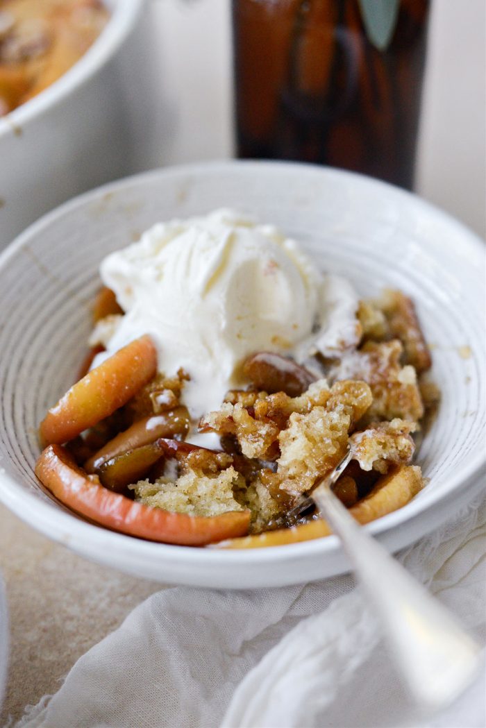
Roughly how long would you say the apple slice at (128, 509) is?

I'd put the apple slice at (128, 509) at 6.2 cm.

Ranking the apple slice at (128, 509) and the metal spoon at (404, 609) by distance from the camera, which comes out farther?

I'd go with the apple slice.

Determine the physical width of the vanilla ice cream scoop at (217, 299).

Maybe 6.7 cm.

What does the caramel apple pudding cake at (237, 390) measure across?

Probably around 12.7 cm.

